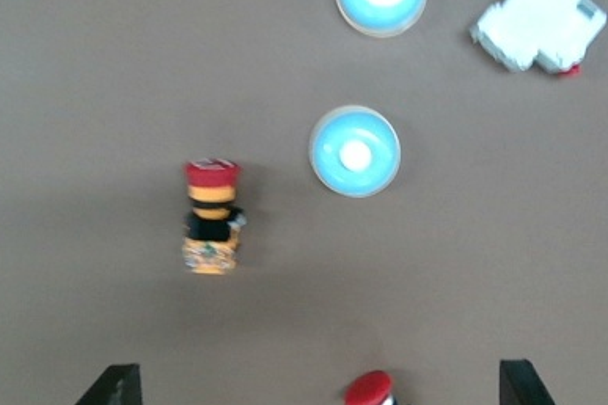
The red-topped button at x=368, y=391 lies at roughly 0.435m from the camera.
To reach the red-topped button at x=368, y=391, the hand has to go right.
